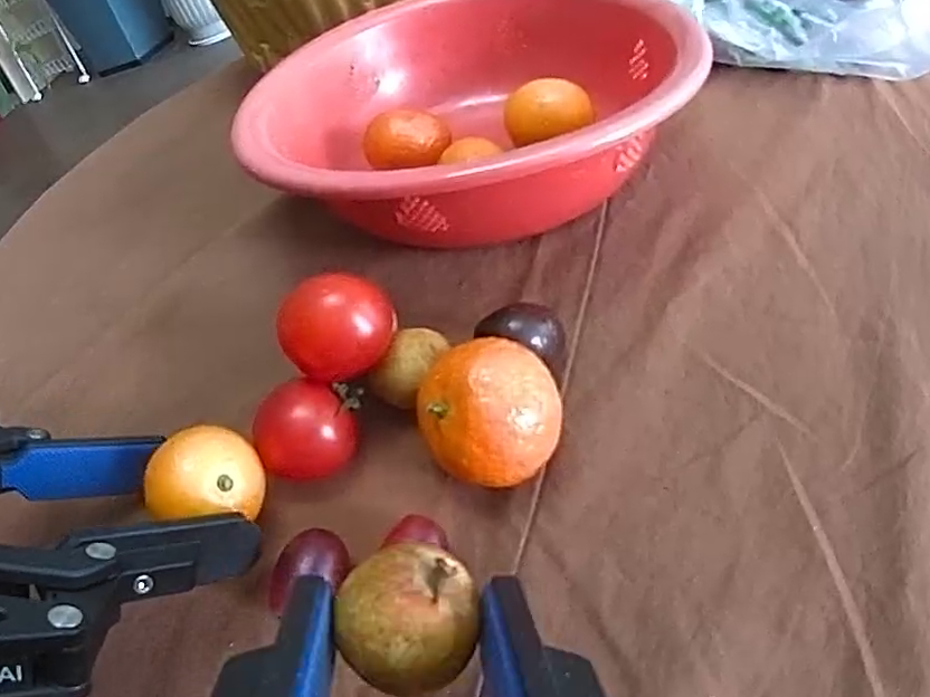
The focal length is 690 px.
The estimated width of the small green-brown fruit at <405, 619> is 3 cm.
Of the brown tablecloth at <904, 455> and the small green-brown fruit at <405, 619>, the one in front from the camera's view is the small green-brown fruit.
